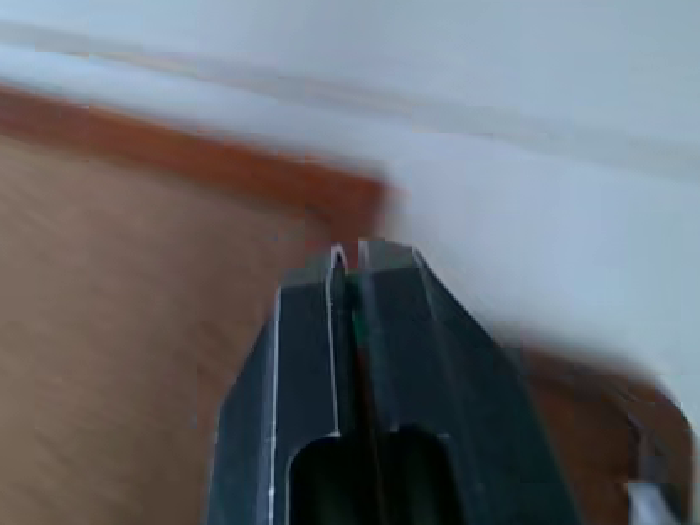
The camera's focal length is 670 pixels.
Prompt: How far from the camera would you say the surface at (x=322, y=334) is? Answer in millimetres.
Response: 77 mm from the camera.

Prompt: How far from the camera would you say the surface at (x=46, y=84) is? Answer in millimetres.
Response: 211 mm from the camera.

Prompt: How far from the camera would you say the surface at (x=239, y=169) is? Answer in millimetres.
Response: 196 mm from the camera.

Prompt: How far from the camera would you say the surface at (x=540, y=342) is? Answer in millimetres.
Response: 179 mm from the camera.

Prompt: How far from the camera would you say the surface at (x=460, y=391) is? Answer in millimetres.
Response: 68 mm from the camera.

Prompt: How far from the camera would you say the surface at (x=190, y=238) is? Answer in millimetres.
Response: 185 mm from the camera.

